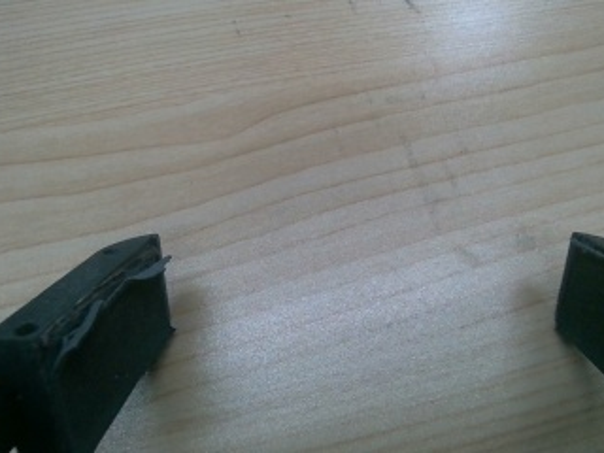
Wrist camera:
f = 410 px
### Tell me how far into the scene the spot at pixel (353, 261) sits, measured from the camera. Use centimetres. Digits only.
10.4

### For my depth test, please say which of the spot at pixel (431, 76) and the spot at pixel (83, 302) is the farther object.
spot at pixel (431, 76)

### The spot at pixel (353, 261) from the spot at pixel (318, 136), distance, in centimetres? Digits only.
4.0

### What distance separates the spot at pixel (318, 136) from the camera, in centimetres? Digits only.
12.2

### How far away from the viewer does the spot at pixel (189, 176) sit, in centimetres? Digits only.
11.7

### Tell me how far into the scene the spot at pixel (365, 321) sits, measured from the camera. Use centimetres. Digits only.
9.8

